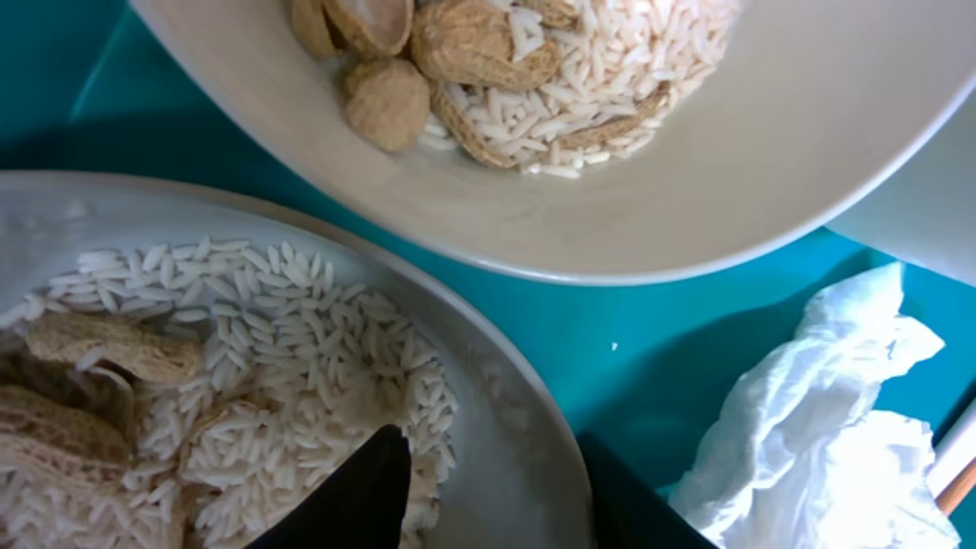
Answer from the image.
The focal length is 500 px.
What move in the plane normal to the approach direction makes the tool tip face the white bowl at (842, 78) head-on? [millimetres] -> 57 mm to the right, 66 mm up.
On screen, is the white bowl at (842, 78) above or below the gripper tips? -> Above.
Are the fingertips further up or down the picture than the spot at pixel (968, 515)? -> Up.
